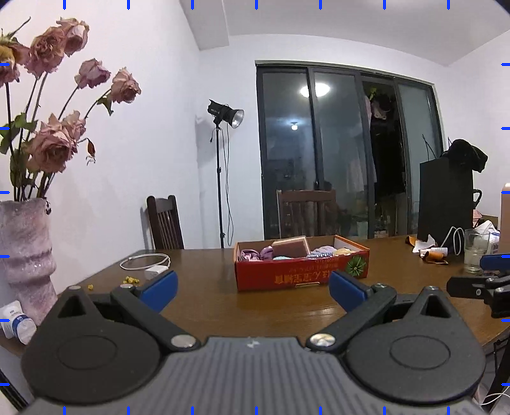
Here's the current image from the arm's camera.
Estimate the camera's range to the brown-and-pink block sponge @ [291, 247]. Around 66.3 cm
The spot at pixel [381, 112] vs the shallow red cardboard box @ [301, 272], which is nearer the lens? The shallow red cardboard box @ [301, 272]
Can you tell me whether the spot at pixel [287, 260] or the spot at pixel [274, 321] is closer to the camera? The spot at pixel [274, 321]
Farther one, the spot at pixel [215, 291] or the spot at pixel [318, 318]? The spot at pixel [215, 291]
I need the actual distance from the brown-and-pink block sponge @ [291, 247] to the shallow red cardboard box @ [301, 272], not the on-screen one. Around 14.3 cm
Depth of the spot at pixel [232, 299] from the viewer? Around 49.0 cm
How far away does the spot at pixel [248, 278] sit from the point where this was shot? Around 52.0 cm
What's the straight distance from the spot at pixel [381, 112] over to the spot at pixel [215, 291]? Around 282.2 cm
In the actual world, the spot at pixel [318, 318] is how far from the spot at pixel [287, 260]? Around 16.6 cm
